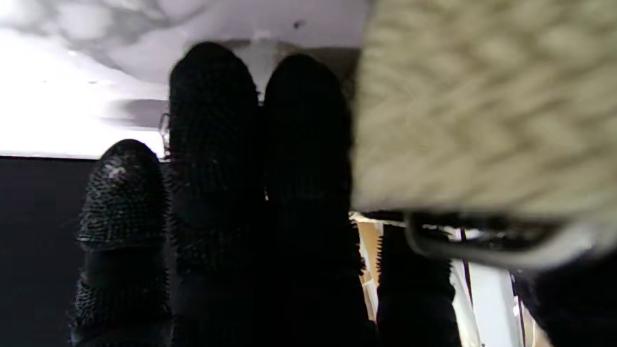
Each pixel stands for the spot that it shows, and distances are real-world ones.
Any idea how far the spot at (163, 76) is from the spot at (191, 172)?
Answer:
1.1 in
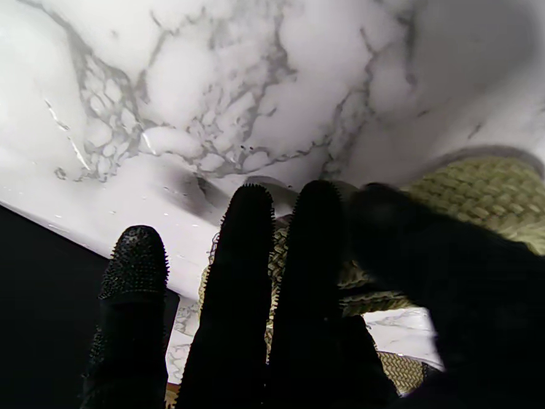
Any idea how far the spot at (408, 35) is from the spot at (218, 37)?
Answer:
2.0 in
